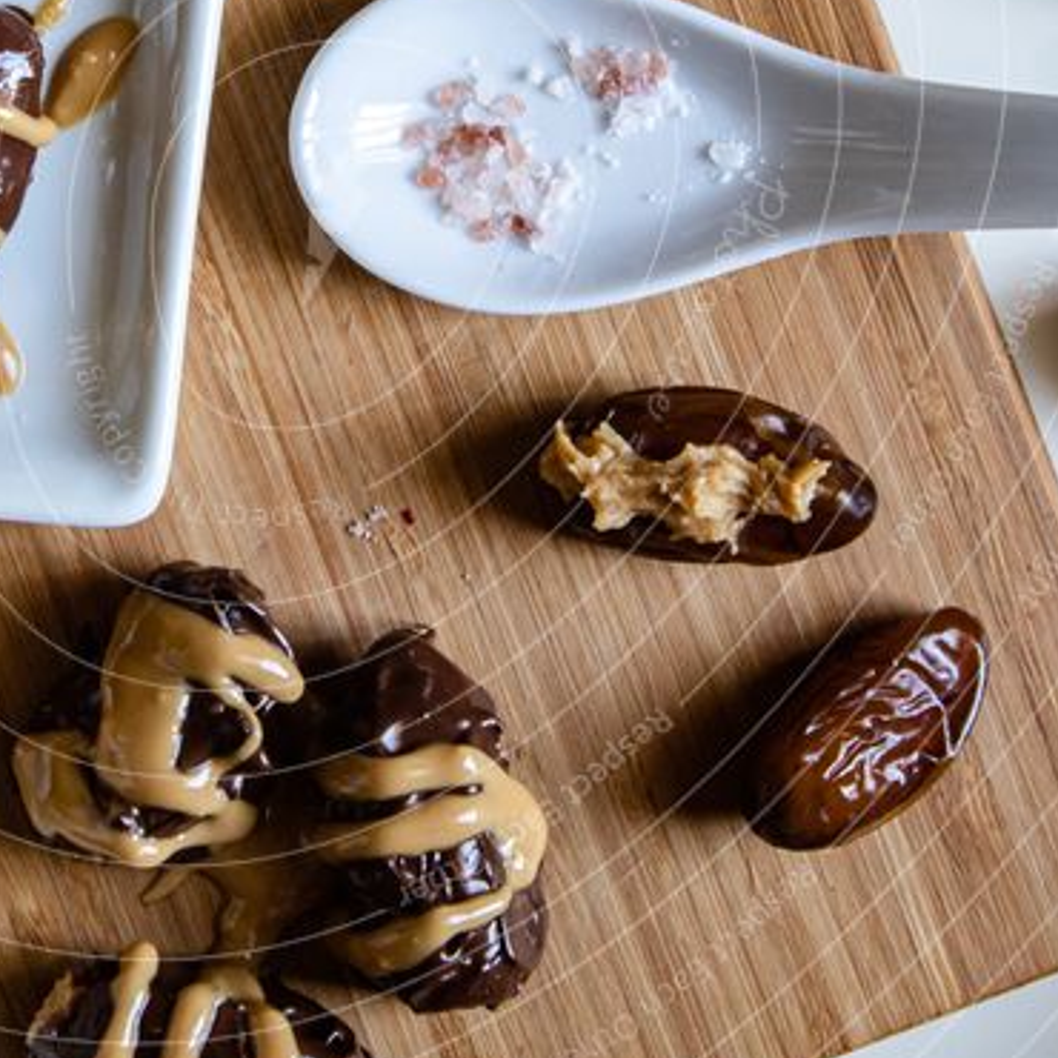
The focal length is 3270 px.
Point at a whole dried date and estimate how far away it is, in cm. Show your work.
Position in the image: (707, 478)
Endpoints: (541, 458), (876, 498)
Apparent size = √((876 - 541)² + (498 - 458)²) = 337 px
Physical size ≈ 4.6 cm
Depth = focal length · physical size / apparent size = 3270 · 4.6 / 337 = 44.6 cm
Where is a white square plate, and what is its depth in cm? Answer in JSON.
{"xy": [75, 204], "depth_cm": 45.2}
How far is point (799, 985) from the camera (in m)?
0.46
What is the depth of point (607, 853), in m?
0.46
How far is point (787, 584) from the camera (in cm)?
45.9
